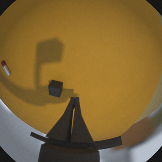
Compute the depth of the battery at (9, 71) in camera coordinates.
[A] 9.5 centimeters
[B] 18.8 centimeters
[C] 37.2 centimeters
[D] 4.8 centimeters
[A]
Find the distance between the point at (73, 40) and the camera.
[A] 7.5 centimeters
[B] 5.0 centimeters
[A]
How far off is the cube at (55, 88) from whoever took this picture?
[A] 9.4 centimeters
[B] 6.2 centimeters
[A]
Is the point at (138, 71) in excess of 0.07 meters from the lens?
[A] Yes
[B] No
[A]
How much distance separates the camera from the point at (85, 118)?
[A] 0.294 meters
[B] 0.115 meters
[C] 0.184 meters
[C]
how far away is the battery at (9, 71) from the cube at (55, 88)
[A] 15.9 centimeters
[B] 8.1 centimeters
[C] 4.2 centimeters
[A]
